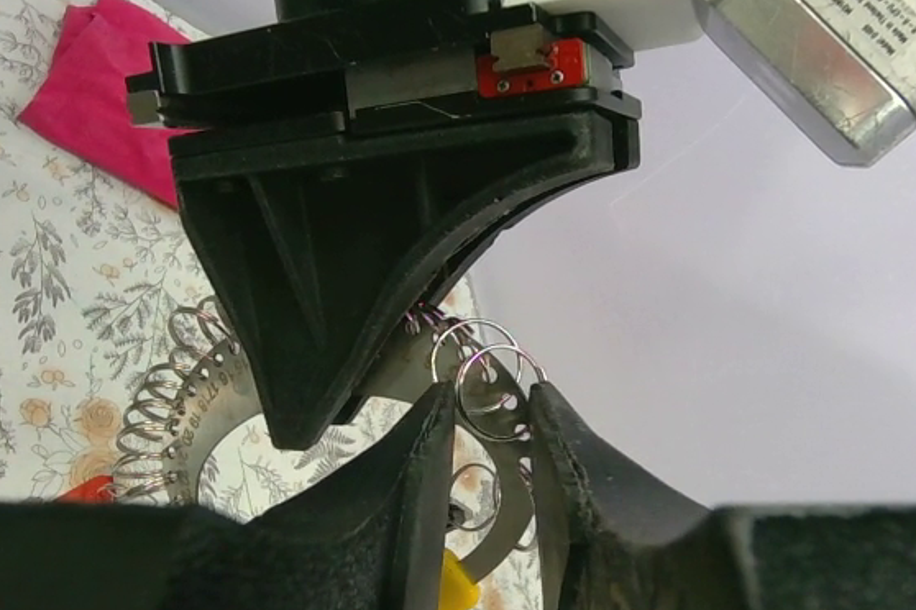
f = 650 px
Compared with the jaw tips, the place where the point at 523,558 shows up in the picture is lower.
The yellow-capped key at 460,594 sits 0.05 m from the gripper's fingertips.
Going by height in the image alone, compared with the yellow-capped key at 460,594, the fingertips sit higher.
